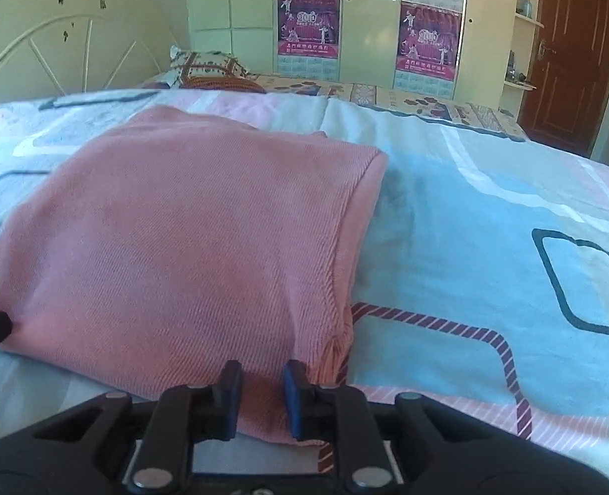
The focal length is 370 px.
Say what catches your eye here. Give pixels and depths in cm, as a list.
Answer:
- patterned bed (498, 205): 30.0 cm
- folded pink garment (183, 255): 16.5 cm

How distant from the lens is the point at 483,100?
211.0cm

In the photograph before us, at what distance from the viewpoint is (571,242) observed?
0.267m

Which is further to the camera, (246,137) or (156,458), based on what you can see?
(246,137)

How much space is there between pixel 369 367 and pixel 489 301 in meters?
0.096

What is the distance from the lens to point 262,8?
6.486ft

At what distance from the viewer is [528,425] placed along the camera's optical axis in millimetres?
144

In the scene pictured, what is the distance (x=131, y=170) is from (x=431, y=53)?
232.6 cm

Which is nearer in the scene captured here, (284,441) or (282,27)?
(284,441)

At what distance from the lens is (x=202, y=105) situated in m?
0.462

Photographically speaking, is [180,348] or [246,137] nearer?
[180,348]

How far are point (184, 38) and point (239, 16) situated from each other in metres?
0.374

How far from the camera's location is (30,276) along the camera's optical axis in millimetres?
160

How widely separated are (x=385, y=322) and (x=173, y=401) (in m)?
0.136

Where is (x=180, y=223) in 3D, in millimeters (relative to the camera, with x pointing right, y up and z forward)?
(-61, 12, 177)

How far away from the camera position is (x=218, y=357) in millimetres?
140

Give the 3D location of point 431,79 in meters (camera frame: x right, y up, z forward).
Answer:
(0.818, 1.075, 2.098)

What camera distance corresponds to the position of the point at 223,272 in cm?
16.1
